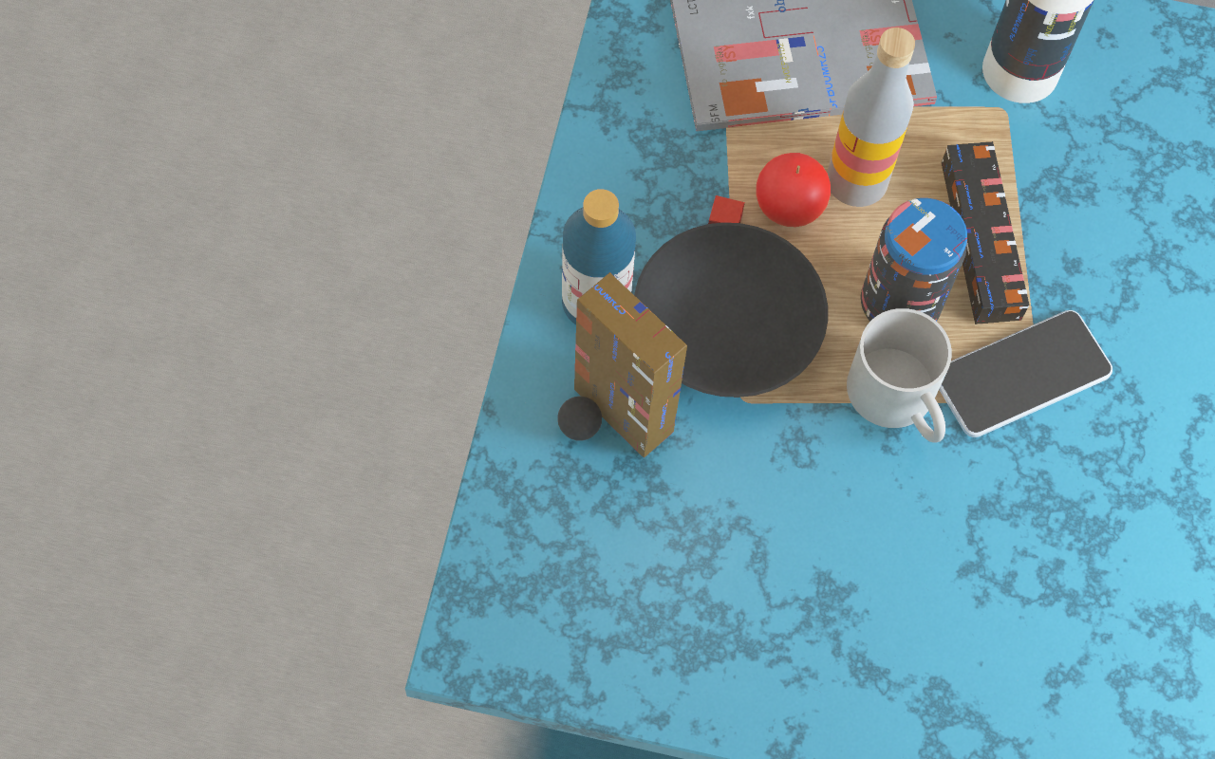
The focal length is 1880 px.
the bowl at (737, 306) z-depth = 1.75m
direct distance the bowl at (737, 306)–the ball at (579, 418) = 0.20m
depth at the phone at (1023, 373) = 1.73m
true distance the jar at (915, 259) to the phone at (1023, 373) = 0.18m
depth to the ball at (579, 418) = 1.66m
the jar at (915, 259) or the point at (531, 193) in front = the jar at (915, 259)
